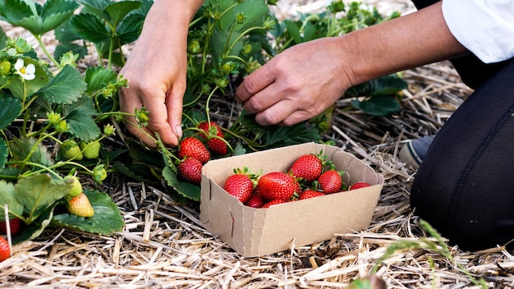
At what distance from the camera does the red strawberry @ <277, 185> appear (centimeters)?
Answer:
91.7 cm
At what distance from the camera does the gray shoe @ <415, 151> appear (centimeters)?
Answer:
112.7 cm
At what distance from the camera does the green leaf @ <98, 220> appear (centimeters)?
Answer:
88.1 cm
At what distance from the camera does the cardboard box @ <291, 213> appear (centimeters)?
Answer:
88.6 cm
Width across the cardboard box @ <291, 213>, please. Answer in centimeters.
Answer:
9.7 cm
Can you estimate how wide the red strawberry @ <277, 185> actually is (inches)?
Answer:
1.0 in
